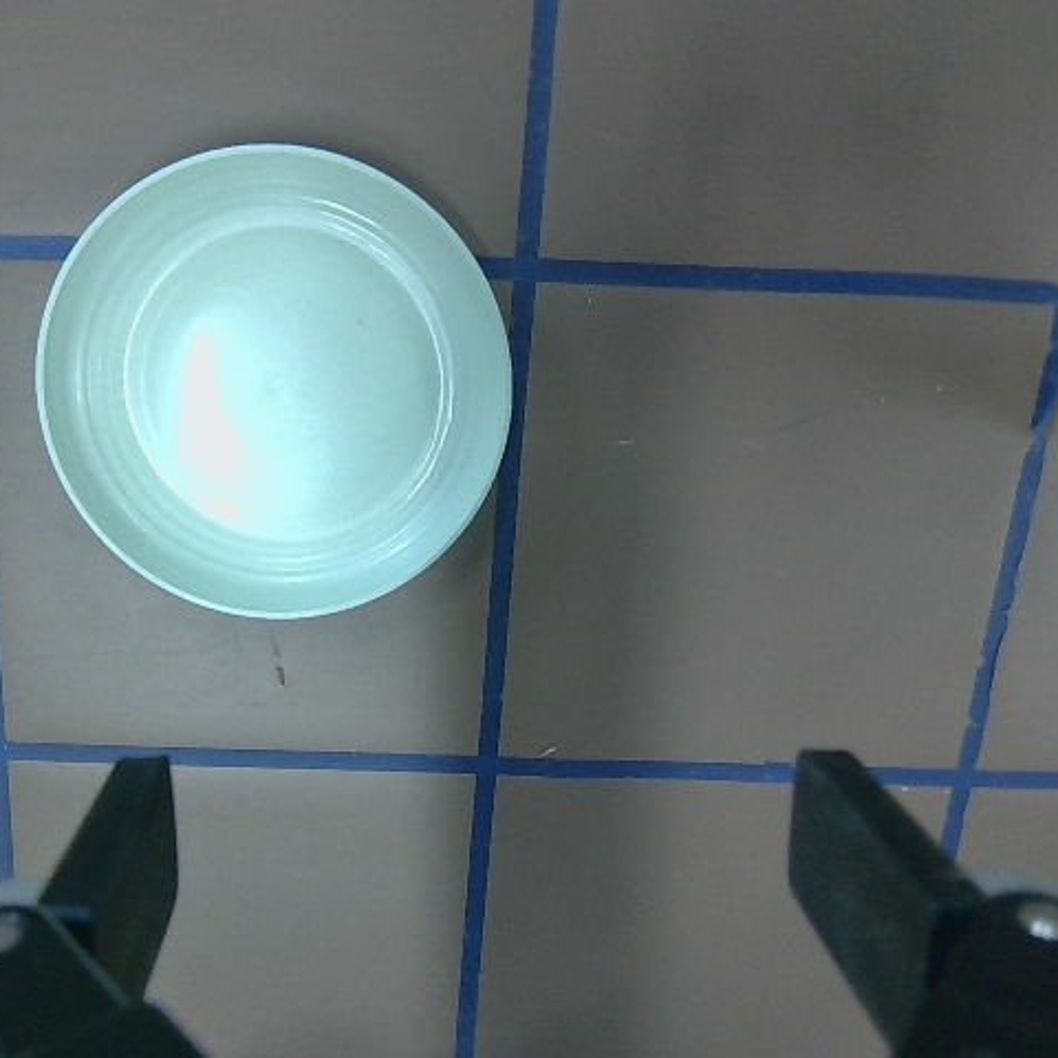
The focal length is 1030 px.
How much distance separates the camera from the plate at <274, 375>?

Its depth is about 17.5 inches.

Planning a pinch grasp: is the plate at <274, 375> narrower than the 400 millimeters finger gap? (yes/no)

Yes

